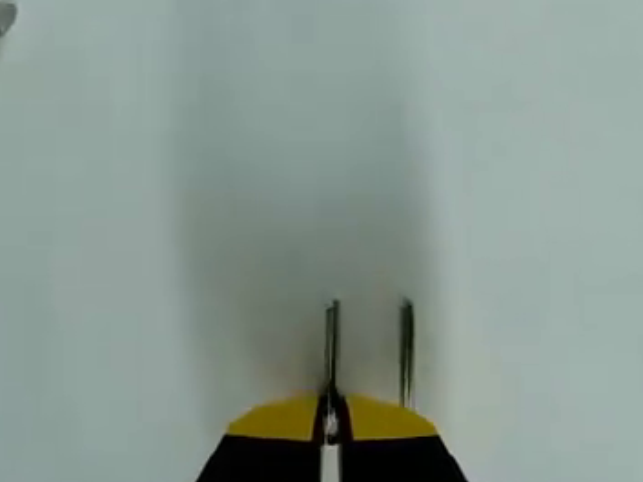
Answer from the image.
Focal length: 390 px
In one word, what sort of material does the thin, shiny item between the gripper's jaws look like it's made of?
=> Metal
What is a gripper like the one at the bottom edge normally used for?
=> Grasping and moving objects
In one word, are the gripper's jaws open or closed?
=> Closed
How far back from the lens is the spot at 328,355, in metres?
=> about 0.124 m
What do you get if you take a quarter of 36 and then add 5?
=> A quarter of 36 is 9, and adding 5 gives 14.
